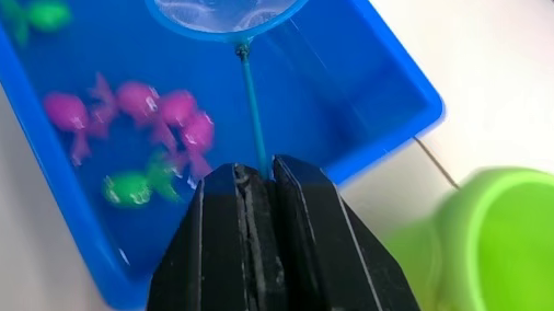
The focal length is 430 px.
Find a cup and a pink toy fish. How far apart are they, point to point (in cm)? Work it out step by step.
Cup: at (469, 252), depth: about 15.9 cm
Pink toy fish: at (68, 113), depth: about 22.0 cm
Difference across the image: about 18.3 cm
Depth difference = 22.0 - 15.9 = 6.1 cm
Total distance = sqrt(difference across the image^2 + depth difference^2) = sqrt(18.3^2 + 6.1^2) = 19.3 cm
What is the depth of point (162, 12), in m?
0.177
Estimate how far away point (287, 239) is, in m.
0.068
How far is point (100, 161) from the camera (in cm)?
22.2
